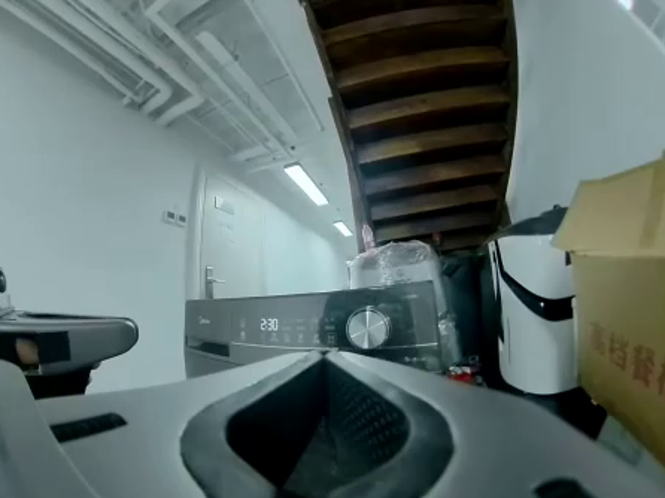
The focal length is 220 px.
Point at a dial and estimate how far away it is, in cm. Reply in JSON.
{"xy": [369, 327], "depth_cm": 31.0}
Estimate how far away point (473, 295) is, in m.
1.60
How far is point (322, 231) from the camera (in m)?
4.82
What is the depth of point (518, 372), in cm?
79.3
